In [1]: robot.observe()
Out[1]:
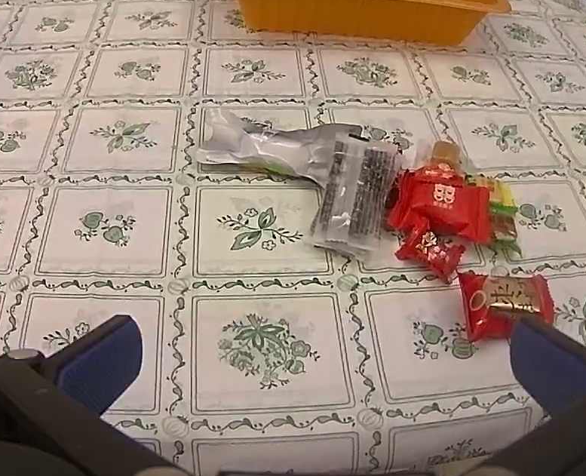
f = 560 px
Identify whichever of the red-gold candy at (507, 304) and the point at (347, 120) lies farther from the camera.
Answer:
the point at (347, 120)
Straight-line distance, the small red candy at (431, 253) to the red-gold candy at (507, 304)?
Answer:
approximately 5.9 cm
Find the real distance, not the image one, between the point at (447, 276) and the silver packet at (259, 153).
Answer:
approximately 14.9 cm
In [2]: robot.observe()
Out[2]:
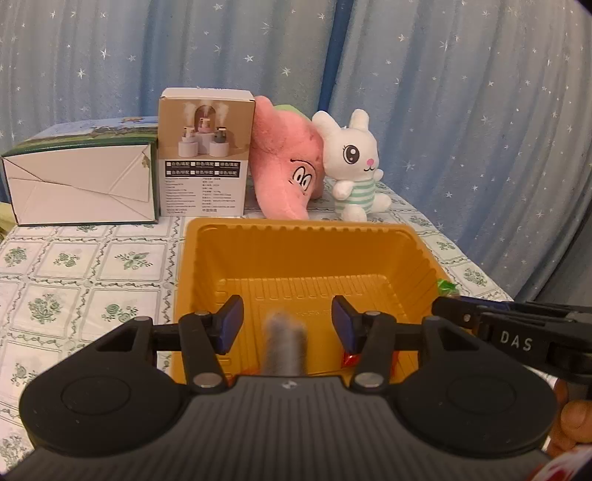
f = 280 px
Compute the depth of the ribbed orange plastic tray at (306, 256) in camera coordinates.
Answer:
approximately 31.2 cm
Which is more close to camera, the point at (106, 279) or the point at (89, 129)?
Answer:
the point at (106, 279)
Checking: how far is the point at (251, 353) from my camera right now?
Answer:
approximately 23.5 cm
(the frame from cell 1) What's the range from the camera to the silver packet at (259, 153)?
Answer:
approximately 37.9 cm
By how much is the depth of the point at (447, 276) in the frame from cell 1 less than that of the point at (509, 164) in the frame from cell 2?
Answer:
35.8 cm
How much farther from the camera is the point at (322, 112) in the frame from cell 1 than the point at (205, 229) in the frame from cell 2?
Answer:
16.8 cm
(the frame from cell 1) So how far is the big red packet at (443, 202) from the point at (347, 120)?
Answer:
approximately 12.2 cm
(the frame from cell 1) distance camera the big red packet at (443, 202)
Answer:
approximately 35.1 cm
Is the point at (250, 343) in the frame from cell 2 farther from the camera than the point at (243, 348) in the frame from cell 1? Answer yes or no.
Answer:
no
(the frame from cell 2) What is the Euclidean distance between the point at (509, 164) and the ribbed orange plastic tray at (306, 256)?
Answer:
approximately 86.7 cm
